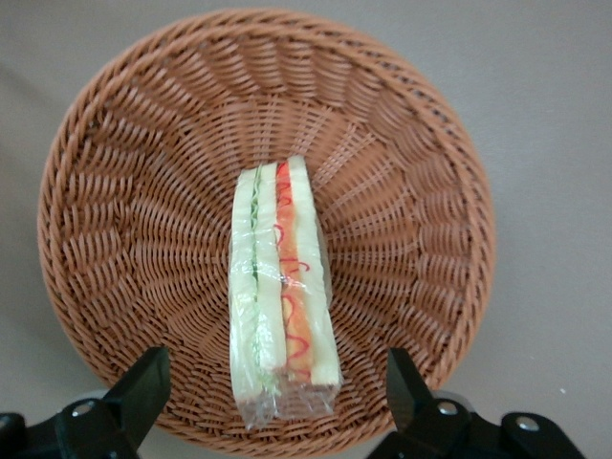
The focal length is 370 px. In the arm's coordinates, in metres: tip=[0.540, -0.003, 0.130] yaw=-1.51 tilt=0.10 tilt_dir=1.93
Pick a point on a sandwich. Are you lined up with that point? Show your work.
Sandwich: pixel (281, 296)
Spot straight below the gripper: (284, 343)
Gap right in the picture ≈ -0.004 m
Gap up in the picture ≈ 0.016 m
Picture right, in the arm's axes = (cos(yaw), sin(yaw)) = (cos(-1.51), sin(-1.51)) = (0.061, -0.998)
Picture up, in the arm's axes = (-sin(yaw), cos(yaw)) = (0.998, 0.061)
Move = gap right · picture right + gap up · picture up = -0.004 · (0.061, -0.998) + 0.016 · (0.998, 0.061) = (0.016, 0.005) m
New position = tip + move = (0.540, -0.003) + (0.016, 0.005) = (0.556, 0.002) m
Distance to move = √(0.016² + 0.005²) = 0.017 m
Lined up (within 0.02 m)? 0.017 < 0.02, so yes
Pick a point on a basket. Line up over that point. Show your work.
Basket: pixel (123, 171)
Spot straight below the gripper: (284, 343)
Gap right in the picture ≈ -0.130 m
Gap up in the picture ≈ 0.077 m
Picture right, in the arm's axes = (cos(yaw), sin(yaw)) = (cos(-1.51), sin(-1.51)) = (0.061, -0.998)
Picture up, in the arm's axes = (-sin(yaw), cos(yaw)) = (0.998, 0.061)
Move = gap right · picture right + gap up · picture up = -0.130 · (0.061, -0.998) + 0.077 · (0.998, 0.061) = (0.069, 0.134) m
New position = tip + move = (0.540, -0.003) + (0.069, 0.134) = (0.609, 0.131) m
Distance to move = √(0.069² + 0.134²) = 0.151 m
Lined up to begin with (within 0.02 m)? 0.151 ≥ 0.02, so no
